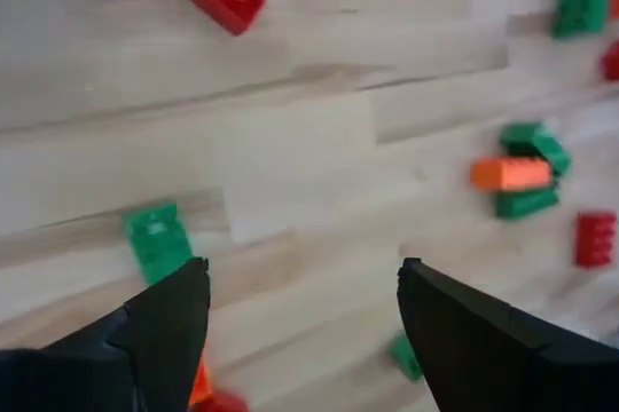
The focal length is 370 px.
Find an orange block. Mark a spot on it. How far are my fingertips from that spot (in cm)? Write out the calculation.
Where the fingertips would meet: at (305, 274), depth ≈ 11.0 cm
Orange block: at (501, 173), depth ≈ 31.3 cm
Forward = object depth - fingertip depth = 31.3 - 11.0 = 20.3 cm
Right of the fingertips ≈ 18.5 cm
Down from the fingertips ≈ -5.0 cm
Distance = √(forward² + right² + down²) = √(20.3² + 18.5² + (-5.0)²) = 27.9 cm
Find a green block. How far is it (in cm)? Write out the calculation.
Pixel: (155, 229)
Opposite edges: (134, 251), (185, 233)
Span in the image = √((185 - 134)² + (251 - 233)²) = 54 px
Actual span ≈ 3.1 cm
Distance from the camera = focal length · actual span / span in the image = 370 · 3.1 / 54 = 21.2 cm
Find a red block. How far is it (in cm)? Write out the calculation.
Pixel: (597, 221)
Opposite edges: (593, 267), (597, 211)
Span in the image = √((597 - 593)² + (267 - 211)²) = 56 px
Actual span ≈ 6.4 cm
Distance from the camera = focal length · actual span / span in the image = 370 · 6.4 / 56 = 42.3 cm
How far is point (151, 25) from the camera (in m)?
0.216
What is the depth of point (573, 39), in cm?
36.3
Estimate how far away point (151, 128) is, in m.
0.226
